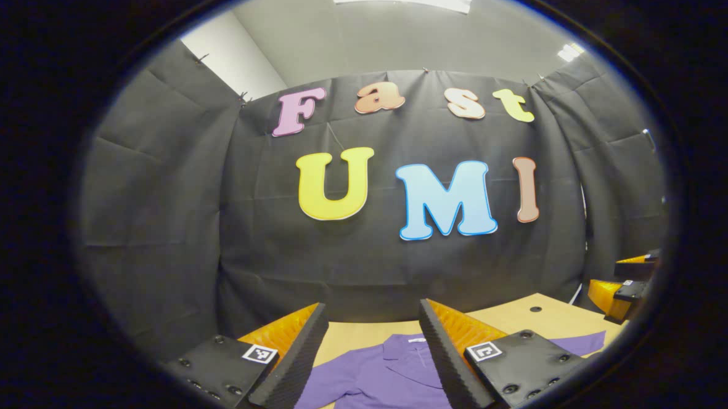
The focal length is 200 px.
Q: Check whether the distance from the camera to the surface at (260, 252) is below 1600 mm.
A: Yes
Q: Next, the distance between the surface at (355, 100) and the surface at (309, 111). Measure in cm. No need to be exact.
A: About 28 cm
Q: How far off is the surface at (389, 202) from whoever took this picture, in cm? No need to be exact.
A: About 80 cm
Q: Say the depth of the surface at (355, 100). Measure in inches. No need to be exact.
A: About 38 in
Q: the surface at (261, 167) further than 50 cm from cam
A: Yes
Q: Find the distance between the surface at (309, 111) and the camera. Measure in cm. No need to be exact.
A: About 100 cm
